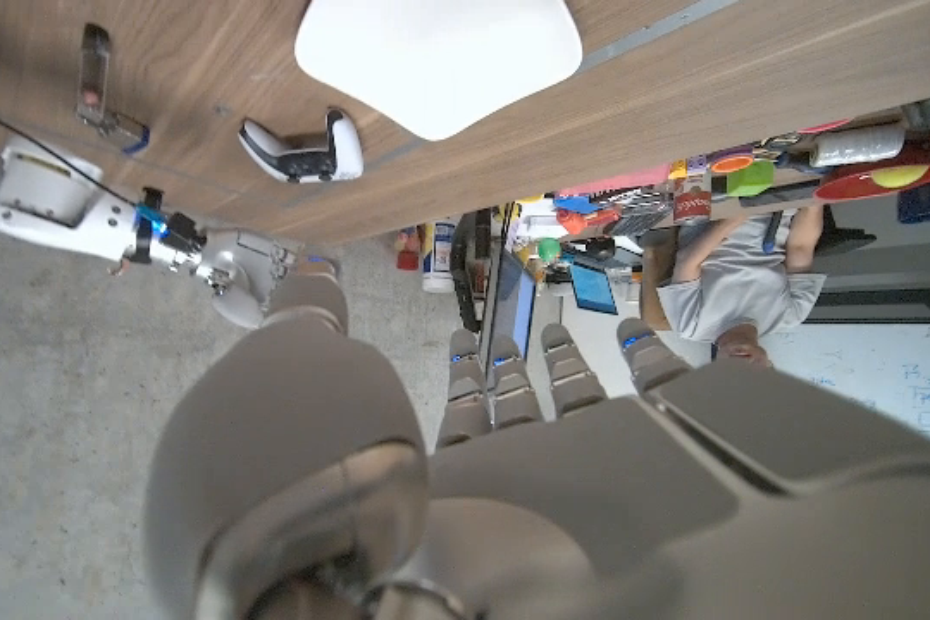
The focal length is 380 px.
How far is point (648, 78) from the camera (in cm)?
38.5
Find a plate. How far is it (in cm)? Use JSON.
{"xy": [436, 62], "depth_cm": 36.1}
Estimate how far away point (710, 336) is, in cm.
150.7
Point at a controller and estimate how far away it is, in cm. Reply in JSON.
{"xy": [302, 150], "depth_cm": 50.7}
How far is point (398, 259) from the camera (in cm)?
133.1
